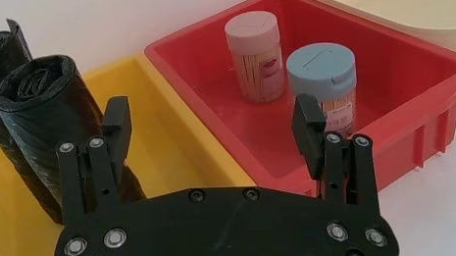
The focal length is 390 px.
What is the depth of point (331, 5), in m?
0.39
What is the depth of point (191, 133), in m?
0.28
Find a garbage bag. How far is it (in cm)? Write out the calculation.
Position in the image: (44, 102)
Edges: (20, 147), (94, 101)
Size in the image = sqrt((94 - 20)**2 + (147 - 101)**2) = 87 px
Actual size ~ 4.1 cm
Distance = focal length * actual size / size in the image = 390 * 4.1 / 87 = 18.4 cm
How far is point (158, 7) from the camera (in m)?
0.47
